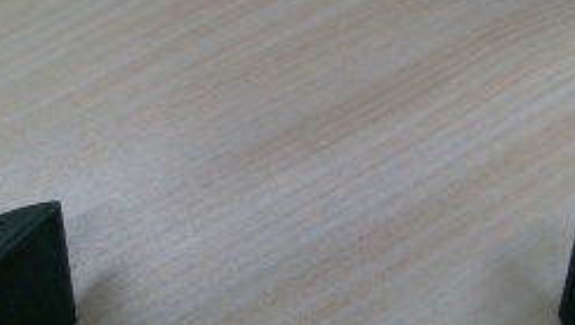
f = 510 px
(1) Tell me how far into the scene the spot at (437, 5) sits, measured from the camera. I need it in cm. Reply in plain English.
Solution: The camera sees the spot at (437, 5) at a depth of 13.9 cm.
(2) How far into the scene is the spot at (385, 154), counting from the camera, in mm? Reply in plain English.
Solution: From the lens, the spot at (385, 154) is about 117 mm away.
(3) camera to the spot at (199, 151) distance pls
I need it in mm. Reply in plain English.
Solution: The distance from the camera to the spot at (199, 151) is 116 mm.
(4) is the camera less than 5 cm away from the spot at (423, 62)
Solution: Nope
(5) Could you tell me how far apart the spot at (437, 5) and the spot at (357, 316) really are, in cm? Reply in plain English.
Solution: The distance separating the spot at (437, 5) and the spot at (357, 316) is roughly 8.6 cm.
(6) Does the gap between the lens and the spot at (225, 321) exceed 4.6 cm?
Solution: Yep
